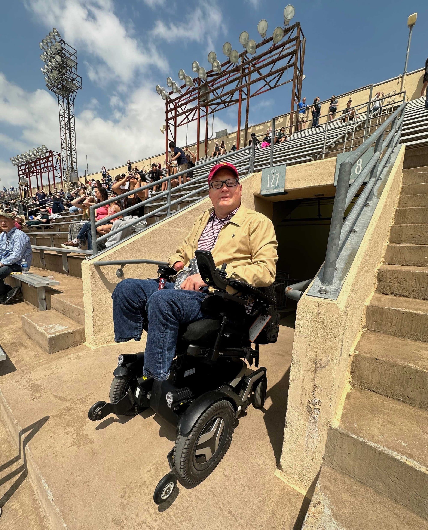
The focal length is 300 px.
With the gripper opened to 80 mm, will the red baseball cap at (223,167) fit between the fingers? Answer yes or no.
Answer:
no
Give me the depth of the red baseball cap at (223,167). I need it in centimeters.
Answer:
179 cm
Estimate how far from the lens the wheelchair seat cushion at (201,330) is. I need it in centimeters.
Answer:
135 cm
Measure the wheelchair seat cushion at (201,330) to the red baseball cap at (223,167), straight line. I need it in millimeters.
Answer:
999 mm
